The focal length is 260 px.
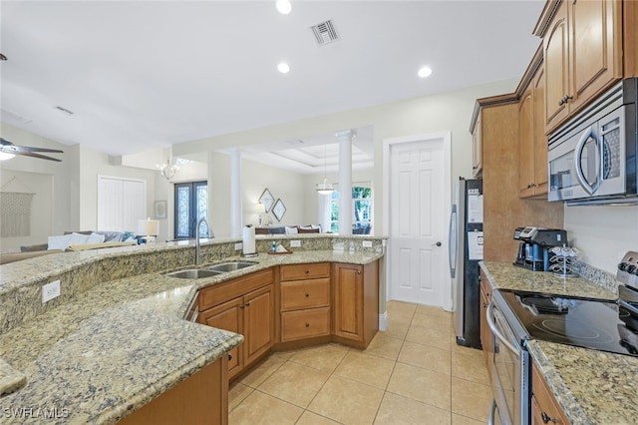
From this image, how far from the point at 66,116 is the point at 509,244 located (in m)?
7.44

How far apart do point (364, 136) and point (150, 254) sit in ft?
11.3

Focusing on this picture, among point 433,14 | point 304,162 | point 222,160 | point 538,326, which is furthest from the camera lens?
point 304,162

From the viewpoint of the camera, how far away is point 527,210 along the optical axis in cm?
234

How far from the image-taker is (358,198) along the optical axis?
29.5ft

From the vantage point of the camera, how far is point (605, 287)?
5.22 feet

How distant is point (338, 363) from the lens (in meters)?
2.32

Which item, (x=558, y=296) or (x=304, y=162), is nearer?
(x=558, y=296)

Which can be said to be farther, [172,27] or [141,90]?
[141,90]

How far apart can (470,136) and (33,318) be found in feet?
13.2

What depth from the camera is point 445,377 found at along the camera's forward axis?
6.98 feet

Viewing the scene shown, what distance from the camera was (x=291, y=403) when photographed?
72.5 inches

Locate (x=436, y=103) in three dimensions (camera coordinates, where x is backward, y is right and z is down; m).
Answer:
(-3.44, 1.53, -1.43)

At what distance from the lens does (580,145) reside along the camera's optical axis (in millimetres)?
1122

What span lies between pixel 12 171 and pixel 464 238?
9228 millimetres

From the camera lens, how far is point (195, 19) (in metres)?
2.58

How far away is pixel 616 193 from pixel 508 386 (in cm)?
93

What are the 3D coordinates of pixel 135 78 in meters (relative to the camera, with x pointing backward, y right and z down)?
(-3.60, -2.51, -1.83)

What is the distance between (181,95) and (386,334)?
4.32 meters

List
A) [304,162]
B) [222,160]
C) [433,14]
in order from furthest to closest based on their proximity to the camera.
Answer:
[304,162], [222,160], [433,14]

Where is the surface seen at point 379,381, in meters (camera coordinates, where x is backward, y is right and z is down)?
(-2.08, 0.48, 1.34)

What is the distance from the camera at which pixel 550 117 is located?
4.96ft
